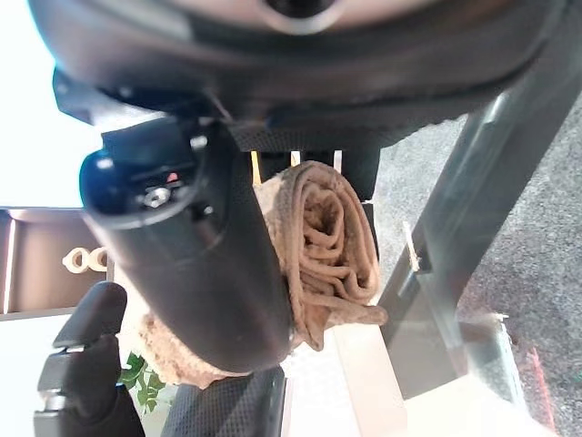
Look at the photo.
please estimate depth for the spot at (381,316)
(Unit: mm)
106
Give the depth of the spot at (166,215) relative to the camera. (Unit: mm)
47
How far is the spot at (166,215) from the spot at (365,374) (mm)?
271
Estimate, in the real 3D scene, the distance from the spot at (318,177) to the spot at (171,300). (Unit: mm)
59
